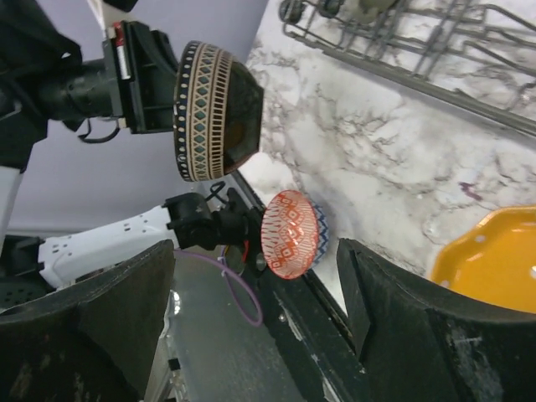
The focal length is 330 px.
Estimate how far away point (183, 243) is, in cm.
52.6
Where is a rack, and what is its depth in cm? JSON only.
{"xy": [445, 50], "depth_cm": 33.1}
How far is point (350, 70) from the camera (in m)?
0.44
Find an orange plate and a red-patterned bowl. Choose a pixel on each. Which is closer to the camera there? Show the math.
Orange plate: at (488, 265), depth ≈ 24.6 cm
Red-patterned bowl: at (289, 228), depth ≈ 48.9 cm
Comparison: 24.6 < 48.9
Closer to the camera: orange plate
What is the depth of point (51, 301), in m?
0.08
